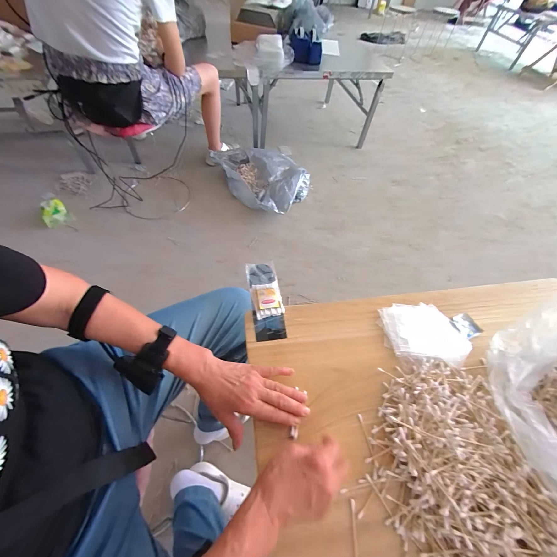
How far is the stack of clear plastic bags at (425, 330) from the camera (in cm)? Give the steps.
Edges: (383, 328), (471, 342)
Real size: about 18.0 cm
Size in pixels = sqrt((471 - 383)^2 + (342 - 328)^2) = 89 px
Focal length: about 250 px
Depth = focal length * real size / size in pixels = 250 * 18.0 / 89 = 50.6 cm
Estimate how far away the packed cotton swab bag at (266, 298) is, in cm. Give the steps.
Edges: (261, 263), (272, 340)
Real size: about 16.3 cm
Size in pixels = sqrt((272 - 261)^2 + (340 - 263)^2) = 78 px
Depth = focal length * real size / size in pixels = 250 * 16.3 / 78 = 52.2 cm
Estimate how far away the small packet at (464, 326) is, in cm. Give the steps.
Edges: (456, 315), (476, 336)
Real size: about 6.2 cm
Size in pixels = sqrt((476 - 456)^2 + (336 - 315)^2) = 29 px
Depth = focal length * real size / size in pixels = 250 * 6.2 / 29 = 53.4 cm
